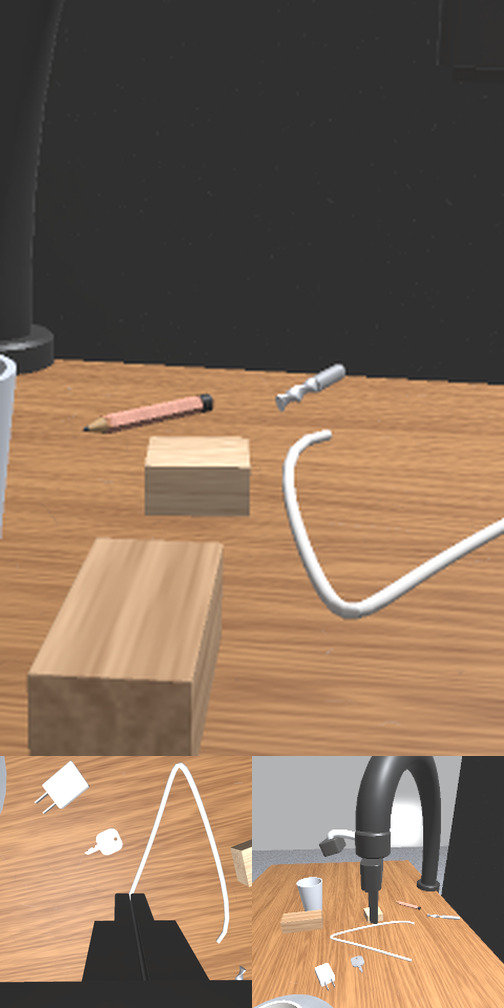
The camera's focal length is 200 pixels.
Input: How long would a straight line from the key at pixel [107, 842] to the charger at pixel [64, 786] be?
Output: 74mm
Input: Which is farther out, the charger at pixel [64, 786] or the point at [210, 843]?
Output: The point at [210, 843]
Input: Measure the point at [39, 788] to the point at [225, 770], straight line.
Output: 203mm
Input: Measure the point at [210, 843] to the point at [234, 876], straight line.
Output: 58mm
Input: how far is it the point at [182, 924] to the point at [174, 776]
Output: 184mm
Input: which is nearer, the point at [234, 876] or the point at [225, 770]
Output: The point at [225, 770]
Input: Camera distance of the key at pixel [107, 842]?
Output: 239mm
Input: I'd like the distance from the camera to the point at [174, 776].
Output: 219mm
